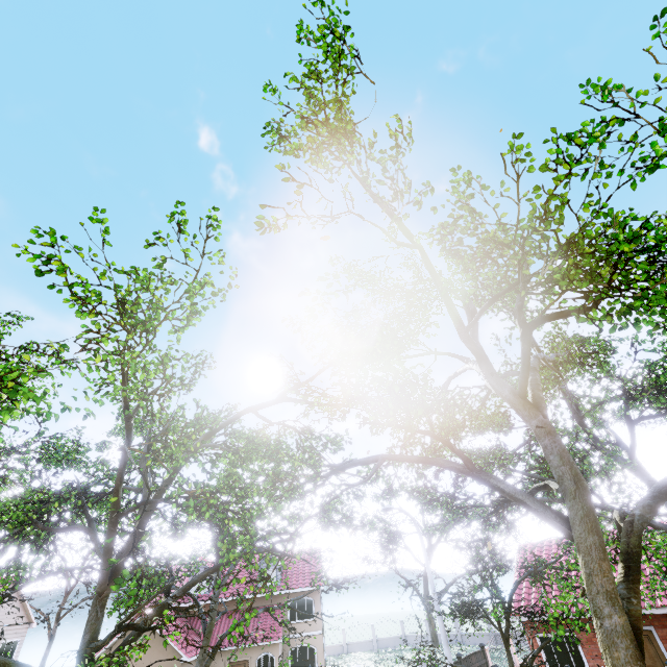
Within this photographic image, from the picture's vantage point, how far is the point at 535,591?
19.0 m

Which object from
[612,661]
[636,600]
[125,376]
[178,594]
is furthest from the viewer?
[178,594]

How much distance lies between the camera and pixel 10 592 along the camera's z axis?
17.9 meters

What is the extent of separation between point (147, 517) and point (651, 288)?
13667 millimetres

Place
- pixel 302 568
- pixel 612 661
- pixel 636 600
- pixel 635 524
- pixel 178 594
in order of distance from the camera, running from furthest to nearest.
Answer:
pixel 302 568 > pixel 178 594 > pixel 635 524 > pixel 636 600 > pixel 612 661

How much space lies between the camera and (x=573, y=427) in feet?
34.3

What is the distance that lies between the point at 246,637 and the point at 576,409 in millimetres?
21861

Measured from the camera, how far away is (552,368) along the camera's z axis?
33.0ft

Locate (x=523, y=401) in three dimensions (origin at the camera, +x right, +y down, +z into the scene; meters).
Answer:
(3.88, 1.39, 6.80)

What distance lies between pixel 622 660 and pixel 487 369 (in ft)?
16.2

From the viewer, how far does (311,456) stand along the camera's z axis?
11469 mm

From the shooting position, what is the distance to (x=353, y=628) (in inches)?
2616

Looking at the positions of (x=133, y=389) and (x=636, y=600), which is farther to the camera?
(x=133, y=389)

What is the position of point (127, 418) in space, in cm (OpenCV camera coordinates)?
(-509, 210, 824)

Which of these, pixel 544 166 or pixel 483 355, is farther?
pixel 483 355

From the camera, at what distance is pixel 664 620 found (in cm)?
1509

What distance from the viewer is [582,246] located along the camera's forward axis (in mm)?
6547

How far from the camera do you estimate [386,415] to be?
5766 millimetres

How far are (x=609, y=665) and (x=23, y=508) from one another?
1346cm

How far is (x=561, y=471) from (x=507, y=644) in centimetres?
1112

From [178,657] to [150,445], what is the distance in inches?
797

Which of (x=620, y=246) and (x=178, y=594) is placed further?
(x=178, y=594)

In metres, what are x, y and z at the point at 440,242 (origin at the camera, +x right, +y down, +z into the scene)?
(2.50, -2.13, 7.80)
